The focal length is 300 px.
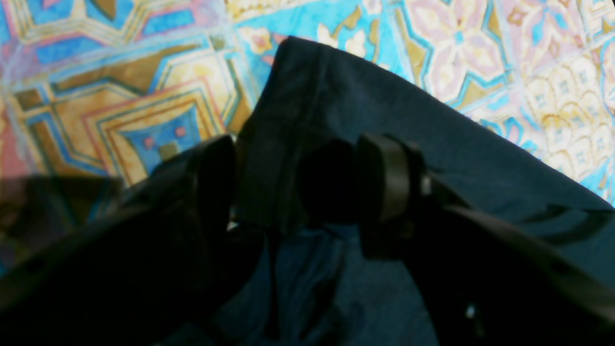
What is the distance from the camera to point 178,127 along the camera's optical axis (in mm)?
127

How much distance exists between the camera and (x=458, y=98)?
0.18 meters

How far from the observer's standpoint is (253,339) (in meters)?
0.12

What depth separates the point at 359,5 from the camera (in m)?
0.16

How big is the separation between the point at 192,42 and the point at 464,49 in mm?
160

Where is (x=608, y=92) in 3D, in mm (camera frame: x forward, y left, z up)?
(239, -245, 66)

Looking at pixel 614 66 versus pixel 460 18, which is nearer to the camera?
pixel 460 18

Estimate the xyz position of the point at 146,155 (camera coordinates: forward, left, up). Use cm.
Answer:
(12.3, 6.7, 0.7)

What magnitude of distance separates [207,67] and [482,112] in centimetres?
16.7

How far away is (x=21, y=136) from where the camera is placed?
108 millimetres

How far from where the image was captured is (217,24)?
0.438 ft

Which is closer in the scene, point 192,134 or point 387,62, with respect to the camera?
point 192,134

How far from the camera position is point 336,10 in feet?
0.51

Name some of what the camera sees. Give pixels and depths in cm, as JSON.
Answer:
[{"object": "t-shirt", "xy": [331, 99], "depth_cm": 13.4}, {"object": "table", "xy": [113, 99], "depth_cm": 11.8}]

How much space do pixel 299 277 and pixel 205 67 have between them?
0.333 ft

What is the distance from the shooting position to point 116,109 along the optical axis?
0.389 feet

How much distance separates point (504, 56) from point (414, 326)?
0.591 ft
